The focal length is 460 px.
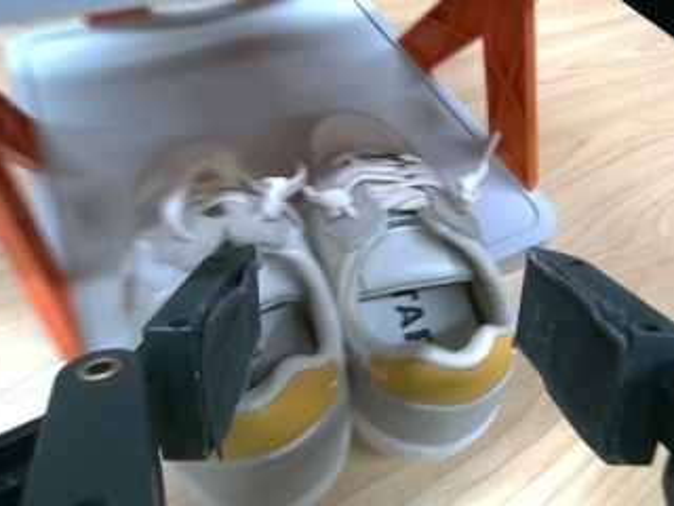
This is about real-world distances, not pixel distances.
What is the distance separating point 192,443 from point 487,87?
246mm

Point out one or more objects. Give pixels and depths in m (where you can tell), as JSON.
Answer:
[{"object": "loose lace", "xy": [342, 195]}, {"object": "shoes", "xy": [321, 317], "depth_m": 0.139}]

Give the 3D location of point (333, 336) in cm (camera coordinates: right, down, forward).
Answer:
(-0.1, 2.4, 13.4)

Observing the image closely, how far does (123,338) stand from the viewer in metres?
0.192

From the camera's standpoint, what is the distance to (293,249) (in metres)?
0.148

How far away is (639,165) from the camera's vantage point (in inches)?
11.25

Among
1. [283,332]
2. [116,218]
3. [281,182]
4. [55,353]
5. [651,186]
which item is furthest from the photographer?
[651,186]

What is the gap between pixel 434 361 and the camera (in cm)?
12.1

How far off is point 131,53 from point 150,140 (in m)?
0.081

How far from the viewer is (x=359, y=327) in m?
0.138

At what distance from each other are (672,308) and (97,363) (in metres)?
0.264

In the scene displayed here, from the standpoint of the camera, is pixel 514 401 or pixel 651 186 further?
pixel 651 186

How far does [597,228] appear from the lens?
0.835 ft

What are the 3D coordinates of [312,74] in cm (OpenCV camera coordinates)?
(-1.5, -11.4, 29.4)

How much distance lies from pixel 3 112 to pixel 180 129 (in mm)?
81

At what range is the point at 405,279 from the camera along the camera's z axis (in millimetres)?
158

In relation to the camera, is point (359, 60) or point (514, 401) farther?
point (359, 60)

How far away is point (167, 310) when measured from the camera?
75 mm
